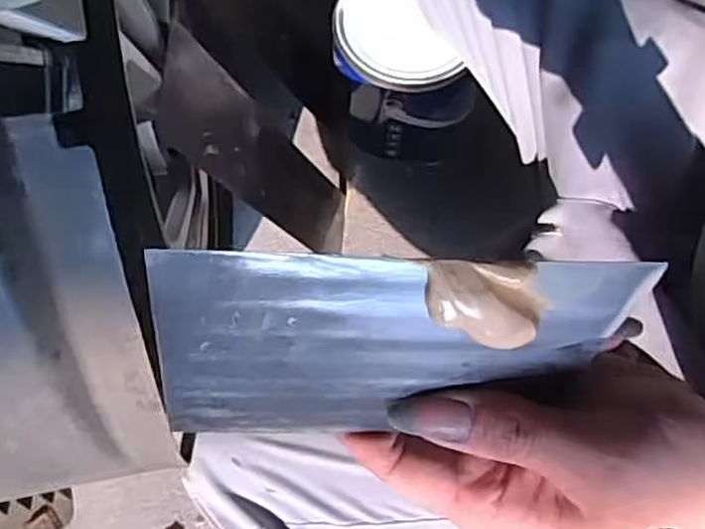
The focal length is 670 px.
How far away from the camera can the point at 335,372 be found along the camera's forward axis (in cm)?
21.5

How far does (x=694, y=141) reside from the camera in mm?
443

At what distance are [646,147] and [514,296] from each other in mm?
308

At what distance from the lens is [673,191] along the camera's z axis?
447 millimetres

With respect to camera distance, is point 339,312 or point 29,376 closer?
point 339,312

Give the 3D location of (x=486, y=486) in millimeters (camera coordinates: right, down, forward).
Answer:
(44, 74, 222)

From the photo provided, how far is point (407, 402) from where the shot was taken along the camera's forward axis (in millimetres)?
222

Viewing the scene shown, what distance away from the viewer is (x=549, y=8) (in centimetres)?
45.7

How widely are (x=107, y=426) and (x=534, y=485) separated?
22.0 cm

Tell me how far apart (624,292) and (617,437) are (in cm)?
4.3

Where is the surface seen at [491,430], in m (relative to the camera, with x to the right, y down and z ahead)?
(0.044, 0.052, 0.212)

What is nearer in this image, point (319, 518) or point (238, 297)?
point (238, 297)

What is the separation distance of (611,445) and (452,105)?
0.528 metres

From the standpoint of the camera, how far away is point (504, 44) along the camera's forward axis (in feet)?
1.650

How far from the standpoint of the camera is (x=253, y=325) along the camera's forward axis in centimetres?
20.1

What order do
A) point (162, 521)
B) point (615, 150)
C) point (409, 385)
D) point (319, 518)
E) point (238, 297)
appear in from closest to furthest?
point (238, 297) < point (409, 385) < point (319, 518) < point (615, 150) < point (162, 521)

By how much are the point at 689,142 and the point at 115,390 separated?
0.385 m

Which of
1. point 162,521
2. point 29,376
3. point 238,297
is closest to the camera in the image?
point 238,297

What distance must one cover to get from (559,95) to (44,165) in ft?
1.101

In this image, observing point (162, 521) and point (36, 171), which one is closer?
point (36, 171)

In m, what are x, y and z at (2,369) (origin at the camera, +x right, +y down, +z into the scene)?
(-0.146, 0.044, 0.279)

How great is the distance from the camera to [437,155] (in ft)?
2.533

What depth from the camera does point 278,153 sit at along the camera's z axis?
62.0cm
